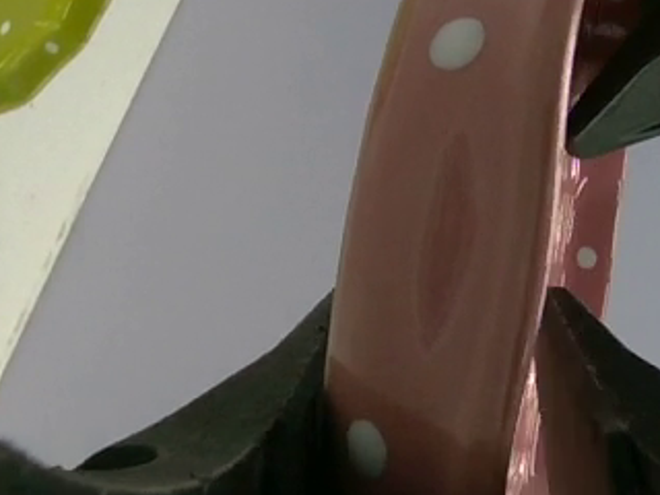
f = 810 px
Operator: Say which is nearer to the lens: the spot at (102, 50) or the spot at (562, 310).
1: the spot at (562, 310)
2: the spot at (102, 50)
Robot: 1
Operator: Say which is nearer to the lens: the spot at (273, 473) or the spot at (378, 357).
1: the spot at (378, 357)
2: the spot at (273, 473)
Robot: 2
Operator: Say which is nearer to the lens: the spot at (586, 114) or the spot at (454, 271).
1: the spot at (586, 114)
2: the spot at (454, 271)
Robot: 2
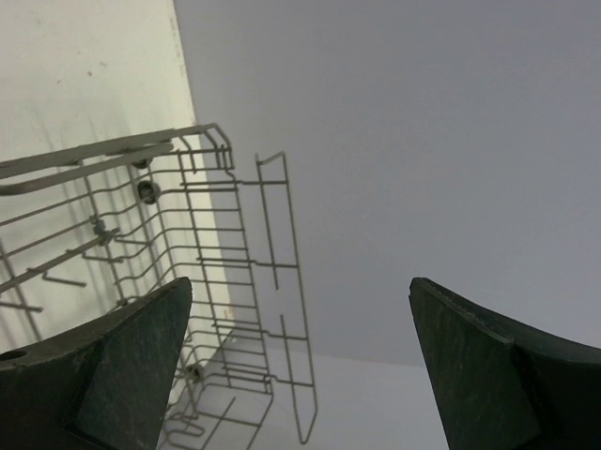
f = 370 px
Operator: Say which is nearer to the lens: the spot at (444, 273) or the spot at (34, 228).
1: the spot at (444, 273)
2: the spot at (34, 228)
Robot: 2
Operator: Say which is nearer to the lens: the spot at (122, 51) or the spot at (298, 368).
1: the spot at (122, 51)
2: the spot at (298, 368)
Robot: 1
Operator: Say which is nearer to the lens: the spot at (415, 236) or the spot at (119, 398).
1: the spot at (119, 398)
2: the spot at (415, 236)
Robot: 1
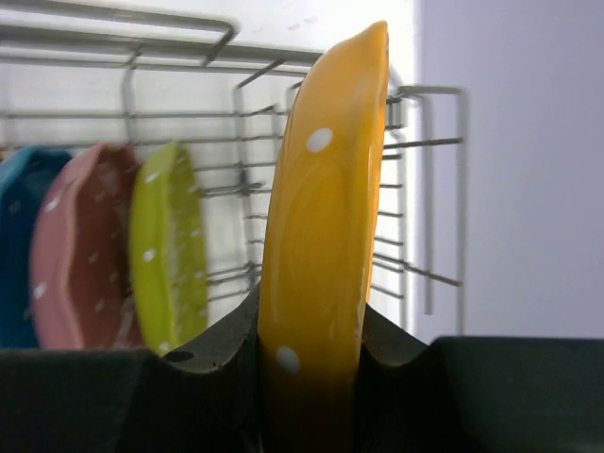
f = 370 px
Operator: Say which is nearer to the lens: the spot at (57, 224) or the spot at (505, 236).
1: the spot at (57, 224)
2: the spot at (505, 236)
Robot: 1
Operator: Say which is nearer to the lens: the spot at (218, 325) or the spot at (136, 92).
1: the spot at (136, 92)
2: the spot at (218, 325)
Robot: 2
Operator: Say which is nearer to the lens: the spot at (6, 150) or the spot at (489, 47).
1: the spot at (489, 47)
2: the spot at (6, 150)
Robot: 2
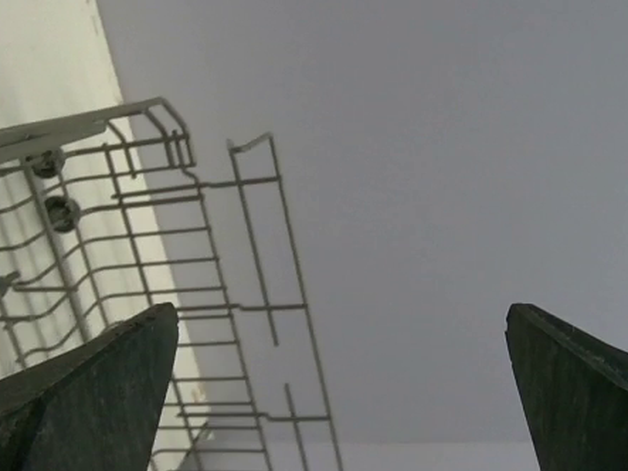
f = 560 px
Operator: Say which is nearer to the lens: the spot at (99, 92) or the spot at (257, 466).
1: the spot at (257, 466)
2: the spot at (99, 92)
Robot: 2
Operator: Say which is nearer to the lens: the spot at (228, 422) or the spot at (311, 236).
1: the spot at (311, 236)
2: the spot at (228, 422)
Robot: 1
Operator: Say which is nearer to the lens: the spot at (373, 407) or the spot at (262, 40).
1: the spot at (373, 407)
2: the spot at (262, 40)
Robot: 2
